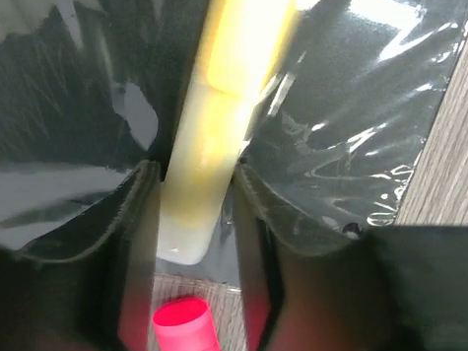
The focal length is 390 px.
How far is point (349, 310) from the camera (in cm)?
4.2
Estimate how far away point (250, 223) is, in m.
0.094
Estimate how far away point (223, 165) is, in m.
0.136
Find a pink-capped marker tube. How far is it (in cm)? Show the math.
Pixel: (181, 322)
Edges: (157, 339), (213, 324)
Apparent span = √((213 − 157)² + (339 − 324)²) = 58 px
Real span ≈ 2.6 cm
Depth = focal length × real span ÷ apparent span = 390 × 2.6 ÷ 58 = 17.5 cm
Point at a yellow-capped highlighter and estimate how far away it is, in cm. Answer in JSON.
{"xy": [252, 13], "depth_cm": 11.9}
